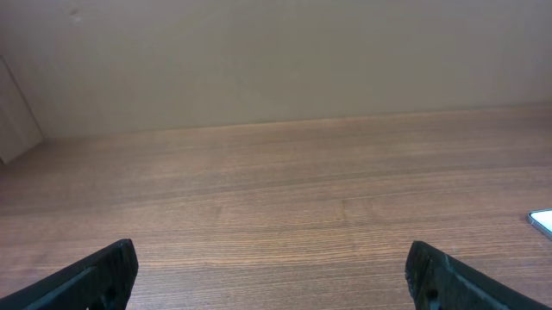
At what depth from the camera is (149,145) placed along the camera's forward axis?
0.564 meters

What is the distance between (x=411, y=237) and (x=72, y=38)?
664mm

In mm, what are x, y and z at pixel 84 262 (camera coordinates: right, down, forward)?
(-51, 28, 73)

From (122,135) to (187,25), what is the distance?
0.282 metres

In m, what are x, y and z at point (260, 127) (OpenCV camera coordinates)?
(-0.035, -0.059, 0.595)

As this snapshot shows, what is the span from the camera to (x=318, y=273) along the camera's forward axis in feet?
0.914

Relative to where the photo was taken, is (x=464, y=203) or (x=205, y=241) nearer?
(x=205, y=241)

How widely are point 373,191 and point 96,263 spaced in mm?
361

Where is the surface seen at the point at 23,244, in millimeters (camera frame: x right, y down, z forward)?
(-315, 110, 344)

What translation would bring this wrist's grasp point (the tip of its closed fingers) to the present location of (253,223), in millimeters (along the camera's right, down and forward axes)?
(-28, 51, 253)

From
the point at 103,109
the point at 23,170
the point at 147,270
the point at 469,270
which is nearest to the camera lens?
the point at 469,270

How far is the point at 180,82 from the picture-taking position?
57.4 centimetres

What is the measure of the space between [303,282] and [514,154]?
40.7 cm

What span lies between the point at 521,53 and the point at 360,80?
323 mm

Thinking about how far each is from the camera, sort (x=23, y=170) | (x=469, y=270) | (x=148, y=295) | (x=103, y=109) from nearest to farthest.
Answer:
(x=469, y=270) < (x=148, y=295) < (x=23, y=170) < (x=103, y=109)

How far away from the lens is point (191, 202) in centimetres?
39.2

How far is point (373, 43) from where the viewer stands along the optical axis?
542 millimetres

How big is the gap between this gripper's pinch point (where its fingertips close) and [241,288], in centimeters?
20.1

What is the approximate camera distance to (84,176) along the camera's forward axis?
47.5 centimetres

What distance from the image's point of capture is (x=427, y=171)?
414 mm

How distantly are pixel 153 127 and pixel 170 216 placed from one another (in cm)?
32.3

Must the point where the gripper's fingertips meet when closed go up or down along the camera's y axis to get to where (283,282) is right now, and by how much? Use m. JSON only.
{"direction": "down", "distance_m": 0.091}

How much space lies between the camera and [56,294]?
0.060 m

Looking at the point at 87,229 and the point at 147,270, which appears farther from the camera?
the point at 87,229

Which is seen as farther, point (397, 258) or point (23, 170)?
point (23, 170)

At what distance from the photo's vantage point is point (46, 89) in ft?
1.896

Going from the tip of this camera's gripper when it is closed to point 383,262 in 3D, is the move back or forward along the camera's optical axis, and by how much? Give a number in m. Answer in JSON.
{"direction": "forward", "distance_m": 0.189}
